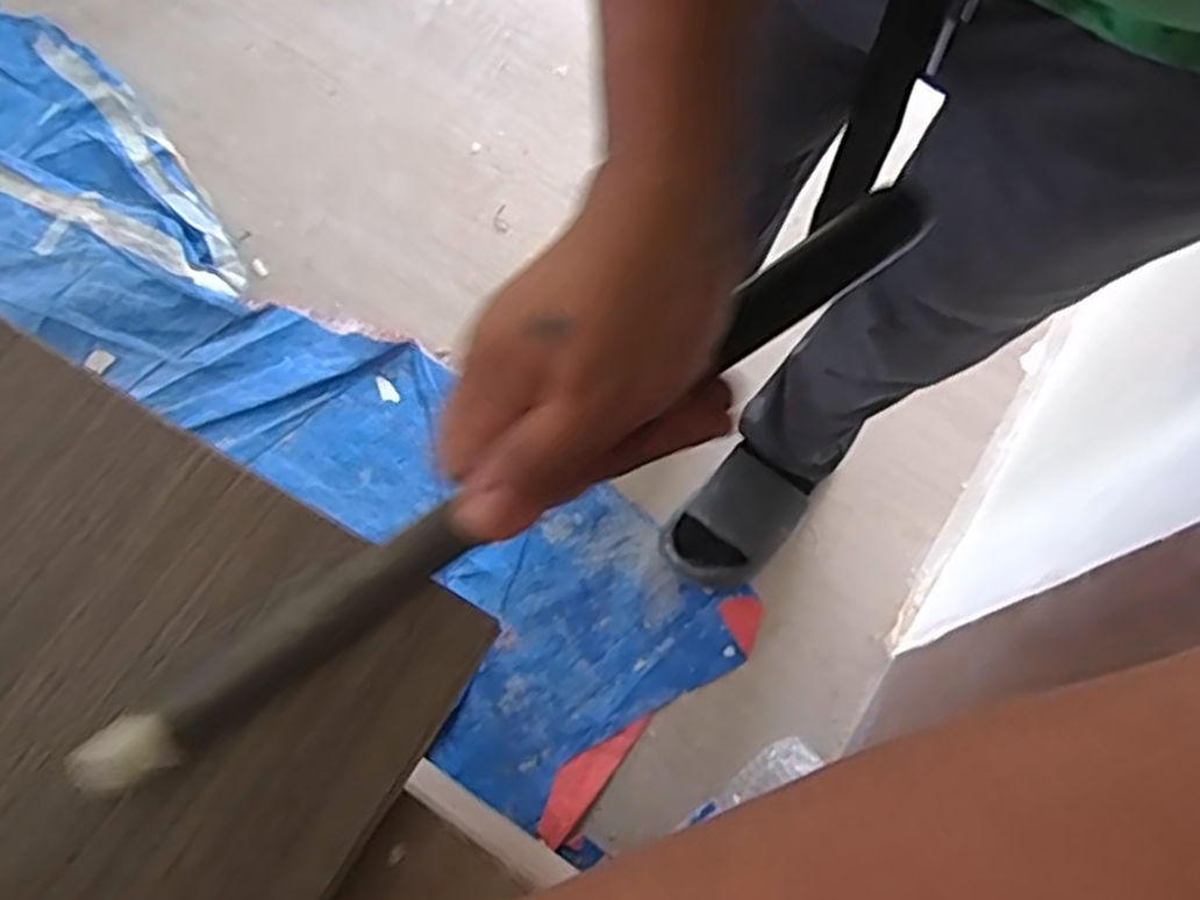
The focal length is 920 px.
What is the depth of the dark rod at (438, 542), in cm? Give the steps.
Opposite edges: (77, 790), (916, 203)
Real span: about 33.4 cm
Span in pixels = sqrt((916 - 77)^2 + (790 - 203)^2) = 1024 px
Depth = focal length * real span / span in pixels = 920 * 33.4 / 1024 = 30.0 cm
